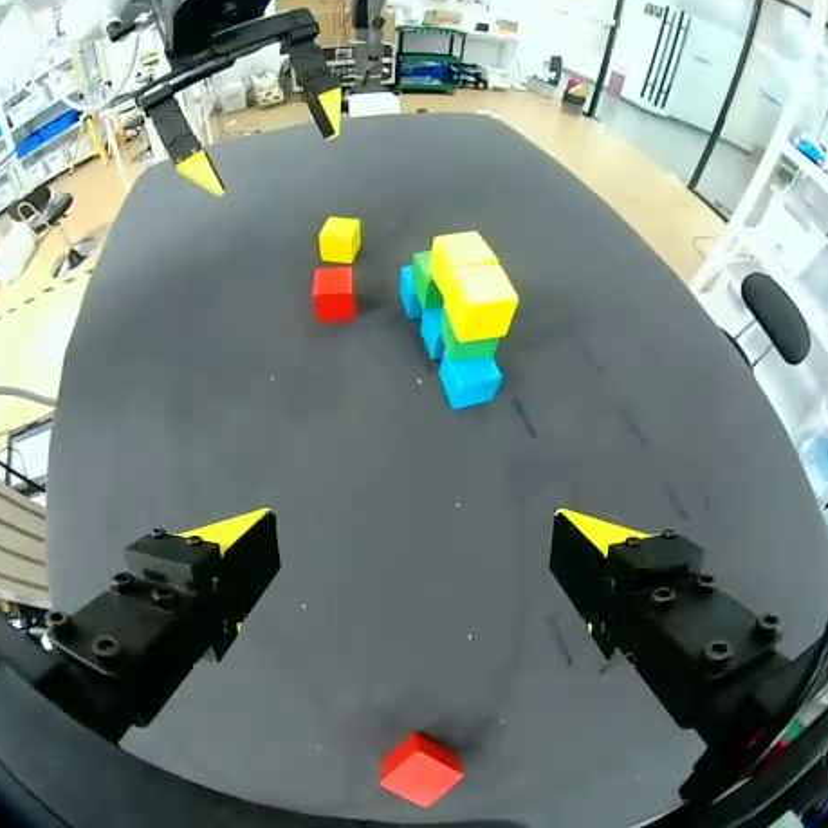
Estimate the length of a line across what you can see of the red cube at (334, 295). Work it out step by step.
True size ≈ 4.2 cm
Endpoints: (334, 267), (334, 322)
Size in pixels = 322 - 267 = 55 px
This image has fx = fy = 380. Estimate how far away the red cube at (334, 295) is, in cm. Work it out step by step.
Depth = focal length * true size / size in pixels = 380 * 4.2 / 55 = 29.0 cm
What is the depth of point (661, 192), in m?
2.04
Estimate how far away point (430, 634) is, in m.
0.18
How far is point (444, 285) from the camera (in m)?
0.22
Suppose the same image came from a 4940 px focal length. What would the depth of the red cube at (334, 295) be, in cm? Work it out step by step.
Depth = focal length * true size / size in pixels = 4940 * 4.2 / 55 = 377.2 cm
